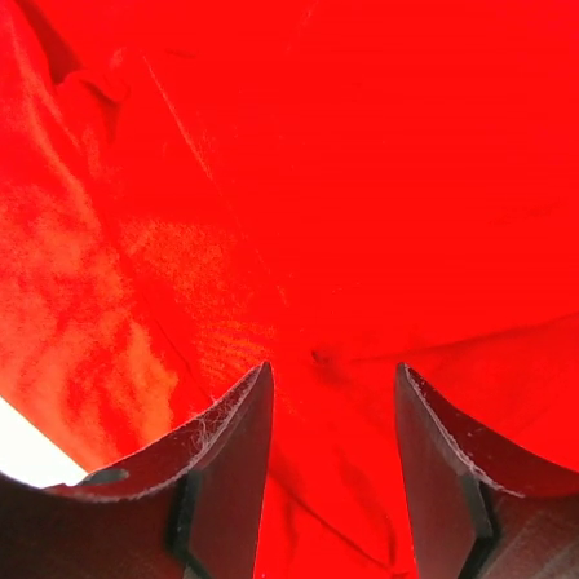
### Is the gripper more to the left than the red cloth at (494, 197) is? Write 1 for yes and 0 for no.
1

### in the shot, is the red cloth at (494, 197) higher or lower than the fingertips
higher

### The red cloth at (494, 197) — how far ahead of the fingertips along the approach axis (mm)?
39

